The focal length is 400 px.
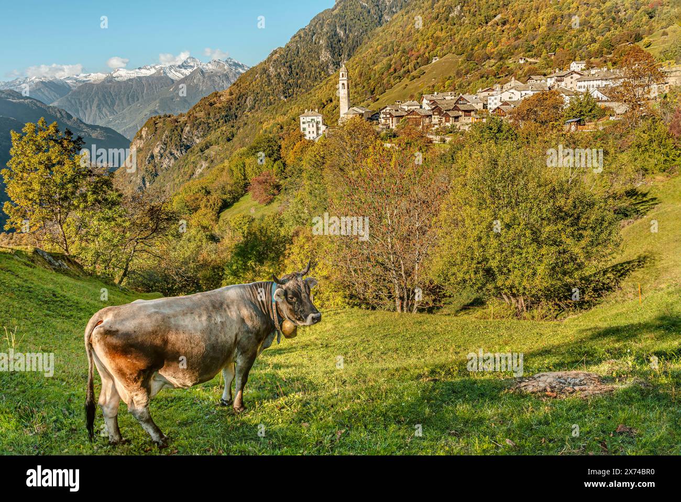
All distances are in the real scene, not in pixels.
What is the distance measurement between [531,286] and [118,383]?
33.8 metres

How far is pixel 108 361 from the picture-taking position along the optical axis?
665 centimetres

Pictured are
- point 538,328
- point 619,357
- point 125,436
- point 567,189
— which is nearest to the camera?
point 125,436

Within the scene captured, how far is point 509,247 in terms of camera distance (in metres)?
35.0

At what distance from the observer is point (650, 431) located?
24.2 ft

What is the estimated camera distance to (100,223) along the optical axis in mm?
39812

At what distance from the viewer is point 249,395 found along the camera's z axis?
32.9ft

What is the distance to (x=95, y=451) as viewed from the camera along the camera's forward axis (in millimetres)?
6754

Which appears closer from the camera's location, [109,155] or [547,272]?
[547,272]

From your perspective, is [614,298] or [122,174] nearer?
[614,298]

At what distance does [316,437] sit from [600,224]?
1557 inches

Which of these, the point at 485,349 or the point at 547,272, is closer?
the point at 485,349

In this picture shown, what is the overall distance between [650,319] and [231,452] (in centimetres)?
2428

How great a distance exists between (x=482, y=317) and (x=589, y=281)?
1036 cm

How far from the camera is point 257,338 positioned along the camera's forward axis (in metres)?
8.47

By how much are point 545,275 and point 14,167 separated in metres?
47.4

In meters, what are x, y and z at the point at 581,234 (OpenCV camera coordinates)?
(22.26, -1.55, 37.12)

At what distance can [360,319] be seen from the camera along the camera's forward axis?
31.3 m

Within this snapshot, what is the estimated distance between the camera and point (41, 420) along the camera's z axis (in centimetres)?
784

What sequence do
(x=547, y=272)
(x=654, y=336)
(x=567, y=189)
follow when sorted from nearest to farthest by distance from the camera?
(x=654, y=336) → (x=547, y=272) → (x=567, y=189)

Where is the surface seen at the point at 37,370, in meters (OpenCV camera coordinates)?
(-8.45, 3.34, 11.21)

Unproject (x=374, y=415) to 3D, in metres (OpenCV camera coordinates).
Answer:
(0.75, 3.61, 8.79)

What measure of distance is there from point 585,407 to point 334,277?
32.6m
